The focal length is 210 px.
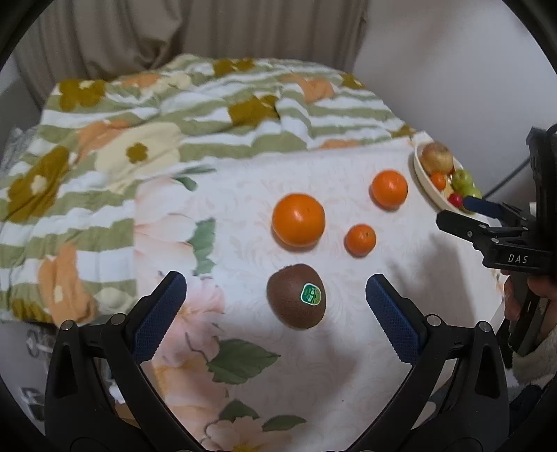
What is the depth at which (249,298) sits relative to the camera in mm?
205

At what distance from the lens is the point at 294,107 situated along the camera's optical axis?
0.618 m

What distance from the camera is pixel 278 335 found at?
0.618ft

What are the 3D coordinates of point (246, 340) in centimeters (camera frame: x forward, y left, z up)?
(18.1, 2.9, -12.4)

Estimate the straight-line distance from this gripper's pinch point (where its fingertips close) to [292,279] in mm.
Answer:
59

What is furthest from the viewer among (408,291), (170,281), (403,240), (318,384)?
(403,240)

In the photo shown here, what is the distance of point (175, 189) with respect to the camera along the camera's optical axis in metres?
0.259

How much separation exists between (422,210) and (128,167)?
0.684 metres

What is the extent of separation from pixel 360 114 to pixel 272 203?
0.738 meters

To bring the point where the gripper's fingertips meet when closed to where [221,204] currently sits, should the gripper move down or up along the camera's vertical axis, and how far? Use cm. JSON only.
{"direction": "up", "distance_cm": 4.6}

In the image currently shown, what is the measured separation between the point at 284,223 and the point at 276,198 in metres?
0.069

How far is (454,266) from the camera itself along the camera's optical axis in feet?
0.837

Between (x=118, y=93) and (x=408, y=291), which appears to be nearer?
(x=408, y=291)

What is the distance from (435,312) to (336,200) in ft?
0.720

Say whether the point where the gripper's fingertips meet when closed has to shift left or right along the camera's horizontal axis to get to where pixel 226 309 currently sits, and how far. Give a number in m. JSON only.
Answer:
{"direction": "left", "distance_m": 0.050}

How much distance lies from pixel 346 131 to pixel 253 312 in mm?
664

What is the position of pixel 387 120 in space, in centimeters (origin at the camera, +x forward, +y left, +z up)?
(79.1, -48.7, 41.0)

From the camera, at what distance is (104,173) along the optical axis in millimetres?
442

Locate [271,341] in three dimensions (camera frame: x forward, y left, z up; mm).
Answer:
(184, 6, -127)

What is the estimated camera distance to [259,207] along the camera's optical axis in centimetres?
26.4

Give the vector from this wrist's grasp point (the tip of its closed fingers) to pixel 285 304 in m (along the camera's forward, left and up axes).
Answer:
(0.044, -0.007, -0.044)

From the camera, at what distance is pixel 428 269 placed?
0.811 feet

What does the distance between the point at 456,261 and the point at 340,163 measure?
267mm

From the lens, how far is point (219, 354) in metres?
0.169

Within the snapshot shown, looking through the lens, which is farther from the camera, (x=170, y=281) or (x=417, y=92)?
(x=417, y=92)

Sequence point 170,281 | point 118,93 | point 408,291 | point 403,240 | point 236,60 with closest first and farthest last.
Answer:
point 170,281, point 408,291, point 403,240, point 118,93, point 236,60

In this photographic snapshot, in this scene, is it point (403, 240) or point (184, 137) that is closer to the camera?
point (403, 240)
